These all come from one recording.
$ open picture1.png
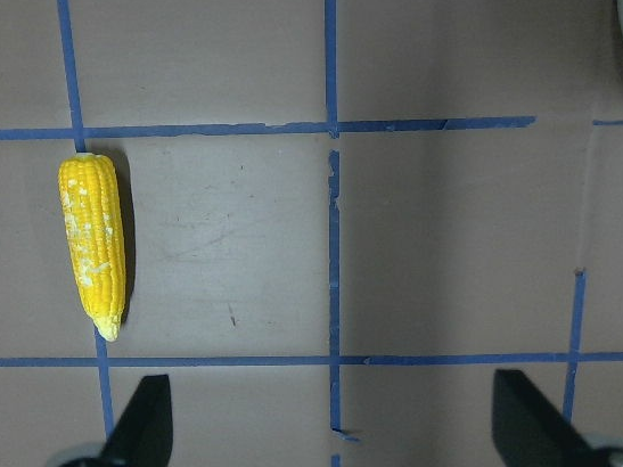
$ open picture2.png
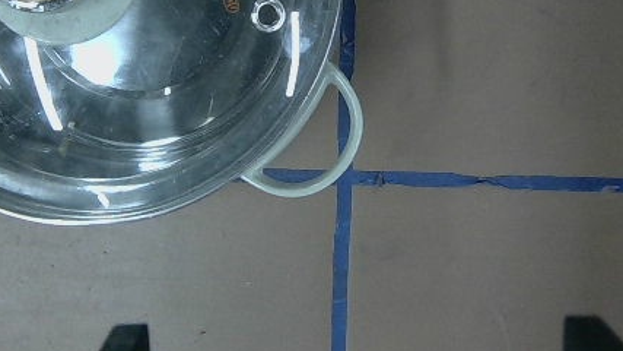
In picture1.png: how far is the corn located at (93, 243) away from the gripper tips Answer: 0.35 meters.
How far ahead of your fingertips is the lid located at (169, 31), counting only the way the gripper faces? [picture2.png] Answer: 0.26 meters.
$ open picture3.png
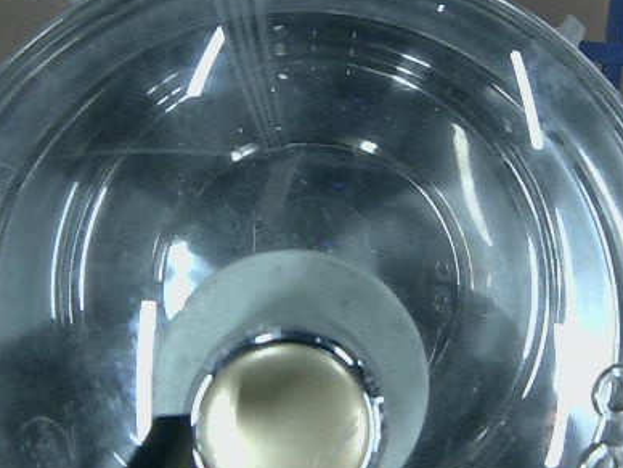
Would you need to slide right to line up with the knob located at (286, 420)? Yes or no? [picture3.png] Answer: No.
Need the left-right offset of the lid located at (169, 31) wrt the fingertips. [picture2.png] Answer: 0.09 meters left.
